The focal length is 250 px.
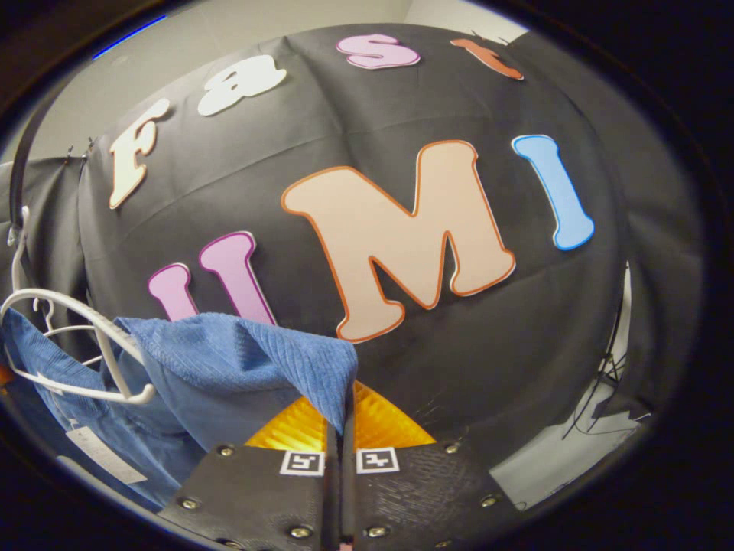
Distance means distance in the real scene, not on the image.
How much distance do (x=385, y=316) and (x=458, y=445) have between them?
0.328 m

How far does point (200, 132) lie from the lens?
0.352m

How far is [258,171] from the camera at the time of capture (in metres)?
0.363

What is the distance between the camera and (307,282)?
38.1 cm

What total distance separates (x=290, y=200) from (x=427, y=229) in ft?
0.735

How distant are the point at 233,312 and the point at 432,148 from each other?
1.581 ft

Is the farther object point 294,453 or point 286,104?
point 286,104

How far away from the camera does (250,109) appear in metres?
0.354

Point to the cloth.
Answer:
(245, 360)

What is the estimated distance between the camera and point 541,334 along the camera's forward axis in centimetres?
40.8

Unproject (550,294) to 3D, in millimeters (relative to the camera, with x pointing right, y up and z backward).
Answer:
(379, -39, -400)

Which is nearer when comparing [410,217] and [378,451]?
[378,451]

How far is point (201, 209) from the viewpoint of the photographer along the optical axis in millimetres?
363

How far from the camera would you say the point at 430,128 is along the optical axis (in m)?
0.364

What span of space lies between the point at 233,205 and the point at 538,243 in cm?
56.9

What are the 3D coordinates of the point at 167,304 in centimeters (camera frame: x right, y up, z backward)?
(-40.0, -6.4, -37.3)

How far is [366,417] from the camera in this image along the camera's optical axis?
0.095m
